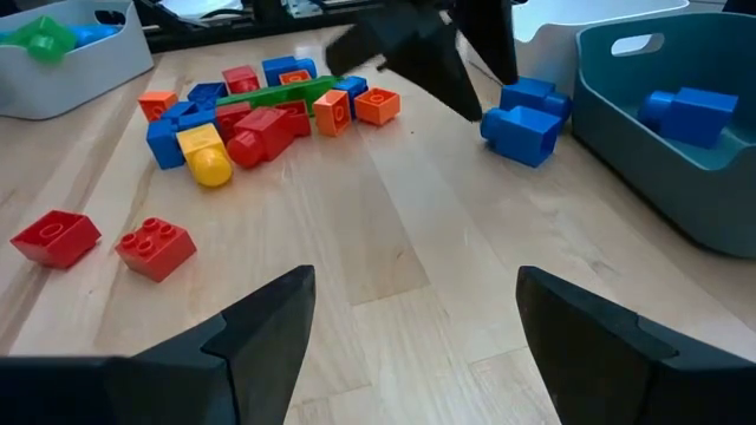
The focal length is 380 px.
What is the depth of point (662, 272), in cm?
22.1
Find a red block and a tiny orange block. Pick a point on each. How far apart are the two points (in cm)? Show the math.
Red block: at (154, 249), depth ≈ 23.6 cm
Tiny orange block: at (379, 102), depth ≈ 36.6 cm
Gap across the image ≈ 19.2 cm
Depth gap = 36.6 − 23.6 = 13.0 cm
Total distance = √(gap across the image² + depth gap²) = √(19.2² + 13.0²) = 23.2 cm
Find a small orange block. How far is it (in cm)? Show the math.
Location: (332, 105)
Edge pixels: (329, 91), (335, 136)
Span in the image = √((335 − 329)² + (136 − 91)²) = 45 px
True span ≈ 4.1 cm
Depth = focal length × true span ÷ span in the image = 380 × 4.1 ÷ 45 = 34.6 cm
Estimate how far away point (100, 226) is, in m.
0.288
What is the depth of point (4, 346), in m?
0.213
